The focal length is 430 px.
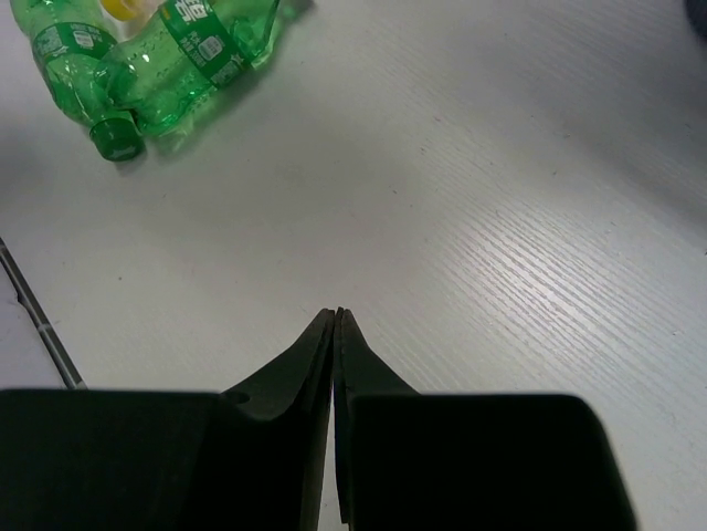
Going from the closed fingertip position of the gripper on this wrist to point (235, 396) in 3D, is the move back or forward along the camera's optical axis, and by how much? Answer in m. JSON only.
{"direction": "back", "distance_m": 0.073}

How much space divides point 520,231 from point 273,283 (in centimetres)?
15.2

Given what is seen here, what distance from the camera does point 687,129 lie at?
0.222m

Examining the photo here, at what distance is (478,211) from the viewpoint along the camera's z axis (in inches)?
9.73

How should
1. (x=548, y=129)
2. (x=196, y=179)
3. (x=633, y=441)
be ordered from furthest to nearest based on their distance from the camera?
(x=196, y=179) → (x=548, y=129) → (x=633, y=441)

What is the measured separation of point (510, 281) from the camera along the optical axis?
23.4 cm

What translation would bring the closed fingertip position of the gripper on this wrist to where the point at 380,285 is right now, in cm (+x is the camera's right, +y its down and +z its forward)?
(2.2, -0.8, 10.6)

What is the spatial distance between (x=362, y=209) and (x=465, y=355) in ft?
0.349

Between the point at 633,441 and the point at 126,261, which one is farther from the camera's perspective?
the point at 126,261

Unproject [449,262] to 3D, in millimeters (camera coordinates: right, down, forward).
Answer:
(54, -5, 246)

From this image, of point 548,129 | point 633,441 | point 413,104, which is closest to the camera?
point 633,441

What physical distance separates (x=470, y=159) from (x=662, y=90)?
0.346 ft

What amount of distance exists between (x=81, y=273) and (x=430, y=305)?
269mm

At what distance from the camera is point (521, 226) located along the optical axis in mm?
238

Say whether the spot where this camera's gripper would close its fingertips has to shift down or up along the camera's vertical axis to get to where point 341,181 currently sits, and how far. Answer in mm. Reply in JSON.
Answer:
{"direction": "up", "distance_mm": 74}

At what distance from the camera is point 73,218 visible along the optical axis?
346 millimetres

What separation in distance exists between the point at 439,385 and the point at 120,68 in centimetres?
28.6

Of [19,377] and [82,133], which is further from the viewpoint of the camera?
[82,133]

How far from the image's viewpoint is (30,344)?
0.326 meters

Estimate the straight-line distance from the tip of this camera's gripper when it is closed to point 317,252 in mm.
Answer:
128

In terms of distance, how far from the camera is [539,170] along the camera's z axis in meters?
0.241

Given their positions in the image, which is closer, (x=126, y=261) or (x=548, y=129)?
(x=548, y=129)

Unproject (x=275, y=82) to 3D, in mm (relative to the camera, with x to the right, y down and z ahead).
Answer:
(-57, -137, 312)

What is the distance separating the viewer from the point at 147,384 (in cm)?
29.1

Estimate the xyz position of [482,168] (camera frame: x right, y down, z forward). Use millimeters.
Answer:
(75, -60, 252)

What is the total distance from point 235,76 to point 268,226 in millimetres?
127

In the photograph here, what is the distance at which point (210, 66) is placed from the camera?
0.949ft
